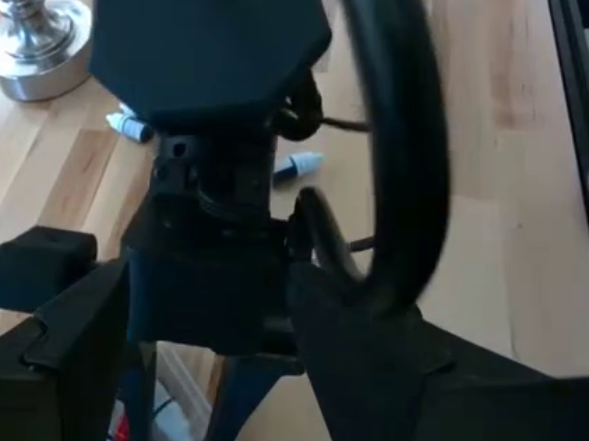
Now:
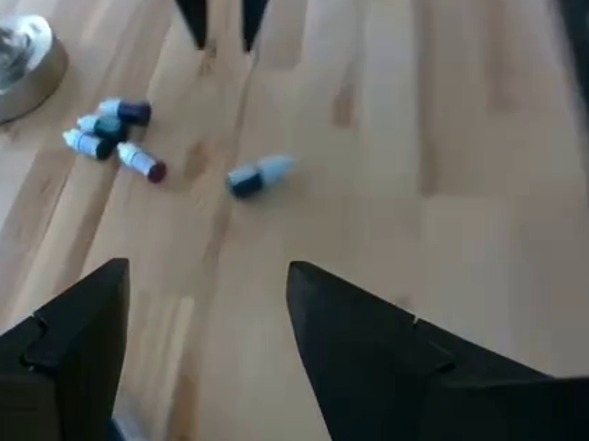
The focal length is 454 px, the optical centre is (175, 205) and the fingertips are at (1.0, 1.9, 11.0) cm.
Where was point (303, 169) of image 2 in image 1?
[330, 166]
